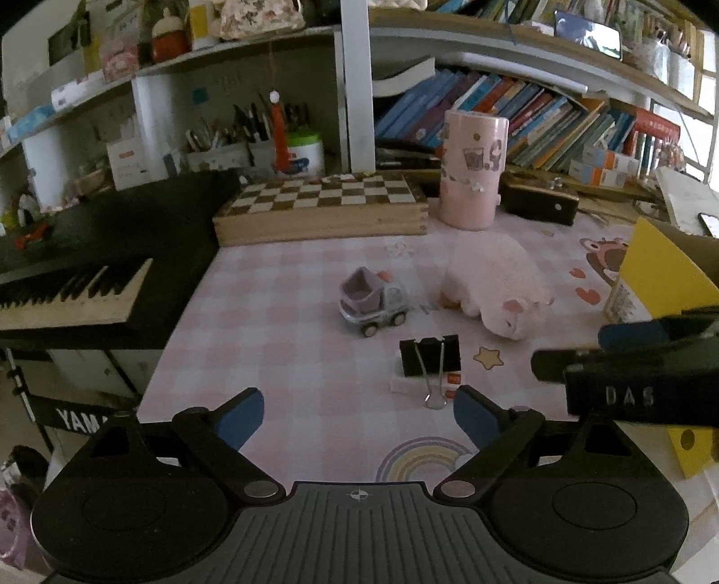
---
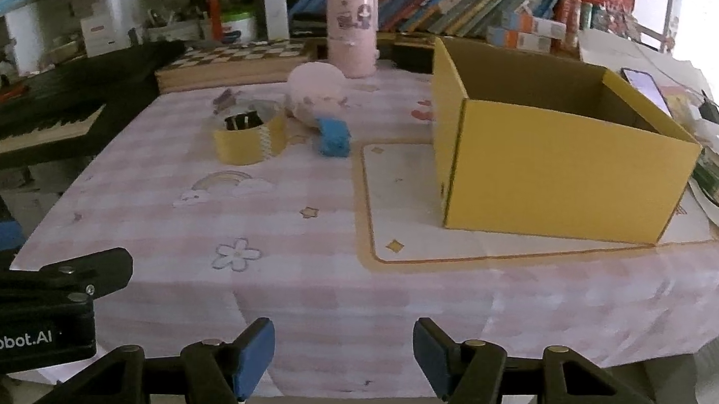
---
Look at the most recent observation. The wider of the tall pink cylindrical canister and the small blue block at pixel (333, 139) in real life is the tall pink cylindrical canister.
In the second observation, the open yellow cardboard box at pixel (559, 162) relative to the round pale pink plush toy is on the right.
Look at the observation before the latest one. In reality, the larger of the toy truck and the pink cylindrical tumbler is the pink cylindrical tumbler.
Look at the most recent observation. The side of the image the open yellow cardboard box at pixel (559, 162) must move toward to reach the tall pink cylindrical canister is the left.
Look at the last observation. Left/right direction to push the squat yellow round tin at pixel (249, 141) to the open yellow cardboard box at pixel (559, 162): right.
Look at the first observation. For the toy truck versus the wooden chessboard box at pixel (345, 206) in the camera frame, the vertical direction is down.
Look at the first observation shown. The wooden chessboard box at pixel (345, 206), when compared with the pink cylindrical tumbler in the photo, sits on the left.
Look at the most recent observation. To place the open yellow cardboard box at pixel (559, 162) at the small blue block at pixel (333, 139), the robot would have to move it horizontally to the left in the image.
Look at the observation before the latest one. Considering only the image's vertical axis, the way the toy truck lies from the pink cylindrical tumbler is down.
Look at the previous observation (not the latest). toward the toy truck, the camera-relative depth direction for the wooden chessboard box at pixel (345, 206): closer
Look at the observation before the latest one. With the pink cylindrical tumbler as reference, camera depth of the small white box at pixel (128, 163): farther.
